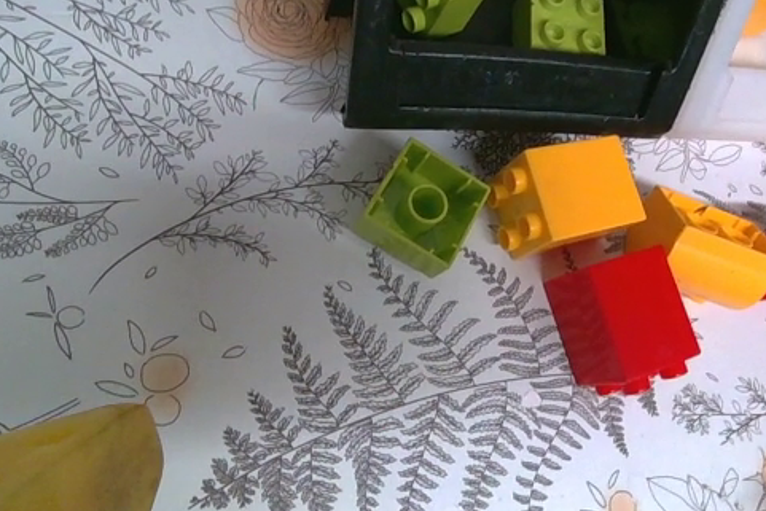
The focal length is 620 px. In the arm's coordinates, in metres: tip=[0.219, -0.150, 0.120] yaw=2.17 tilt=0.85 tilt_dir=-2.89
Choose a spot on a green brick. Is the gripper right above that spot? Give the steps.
Green brick: at (425, 206)
Where the gripper would land: (338, 423)
Gap right in the image ~ 0.023 m
Gap up in the image ~ 0.068 m
Image right, in the arm's axes = (cos(yaw), sin(yaw)) = (cos(2.17), sin(2.17)) = (-0.564, 0.826)
Image up, in the arm's axes = (-sin(yaw), cos(yaw)) = (-0.826, -0.564)
Move = gap right * image right + gap up * image up = 0.023 * (-0.564, 0.826) + 0.068 * (-0.826, -0.564) = (-0.069, -0.019) m
Goal = tip + move = (0.219, -0.150) + (-0.069, -0.019) = (0.150, -0.169) m
Length of the move = sqrt((-0.069)**2 + (-0.019)**2) = 0.072 m
Lined up (within 0.02 m)? 0.072 >= 0.02, so no
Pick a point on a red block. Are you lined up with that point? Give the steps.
Red block: at (621, 315)
Where the gripper would land: (338, 423)
Gap right in the image ~ 0.083 m
Gap up in the image ~ 0.032 m
Image right, in the arm's axes = (cos(yaw), sin(yaw)) = (cos(2.17), sin(2.17)) = (-0.564, 0.826)
Image up, in the arm's axes = (-sin(yaw), cos(yaw)) = (-0.826, -0.564)
Move = gap right * image right + gap up * image up = 0.083 * (-0.564, 0.826) + 0.032 * (-0.826, -0.564) = (-0.073, 0.051) m
Goal = tip + move = (0.219, -0.150) + (-0.073, 0.051) = (0.146, -0.099) m
Length of the move = sqrt((-0.073)**2 + 0.051**2) = 0.089 m
Lined up (within 0.02 m)? 0.089 >= 0.02, so no
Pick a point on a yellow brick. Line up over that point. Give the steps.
Yellow brick: at (564, 196)
Where the gripper would land: (338, 423)
Gap right in the image ~ 0.065 m
Gap up in the image ~ 0.070 m
Image right, in the arm's axes = (cos(yaw), sin(yaw)) = (cos(2.17), sin(2.17)) = (-0.564, 0.826)
Image up, in the arm's axes = (-sin(yaw), cos(yaw)) = (-0.826, -0.564)
Move = gap right * image right + gap up * image up = 0.065 * (-0.564, 0.826) + 0.070 * (-0.826, -0.564) = (-0.094, 0.014) m
Goal = tip + move = (0.219, -0.150) + (-0.094, 0.014) = (0.125, -0.136) m
Length of the move = sqrt((-0.094)**2 + 0.014**2) = 0.095 m
Lined up before moving (within 0.02 m)? 0.095 >= 0.02, so no
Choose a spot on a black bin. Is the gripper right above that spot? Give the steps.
Black bin: at (497, 88)
Where the gripper would land: (338, 423)
Gap right in the image ~ 0.039 m
Gap up in the image ~ 0.102 m
Image right, in the arm's axes = (cos(yaw), sin(yaw)) = (cos(2.17), sin(2.17)) = (-0.564, 0.826)
Image up, in the arm's axes = (-sin(yaw), cos(yaw)) = (-0.826, -0.564)
Move = gap right * image right + gap up * image up = 0.039 * (-0.564, 0.826) + 0.102 * (-0.826, -0.564) = (-0.106, -0.025) m
Goal = tip + move = (0.219, -0.150) + (-0.106, -0.025) = (0.113, -0.175) m
Length of the move = sqrt((-0.106)**2 + (-0.025)**2) = 0.109 m
Lined up (within 0.02 m)? 0.109 >= 0.02, so no
